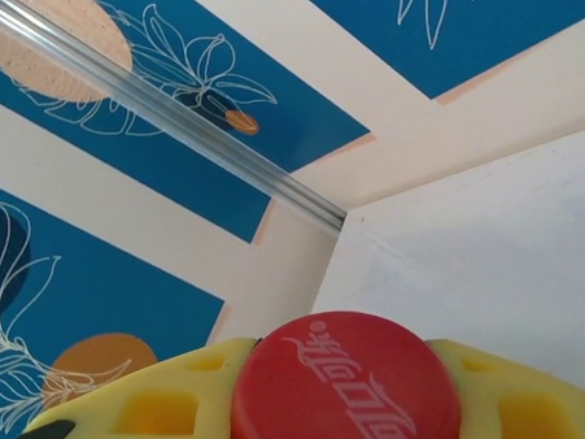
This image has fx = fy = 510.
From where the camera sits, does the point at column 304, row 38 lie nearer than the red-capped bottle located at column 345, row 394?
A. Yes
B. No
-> B
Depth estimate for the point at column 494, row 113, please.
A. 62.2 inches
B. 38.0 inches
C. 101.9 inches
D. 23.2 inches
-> D
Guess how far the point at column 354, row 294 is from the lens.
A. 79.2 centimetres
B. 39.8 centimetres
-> A
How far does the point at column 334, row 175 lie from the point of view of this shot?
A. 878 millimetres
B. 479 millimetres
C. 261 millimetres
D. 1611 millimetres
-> A
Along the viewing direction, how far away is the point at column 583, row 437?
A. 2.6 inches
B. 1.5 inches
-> A
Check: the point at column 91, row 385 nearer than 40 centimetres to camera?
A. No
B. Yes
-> A
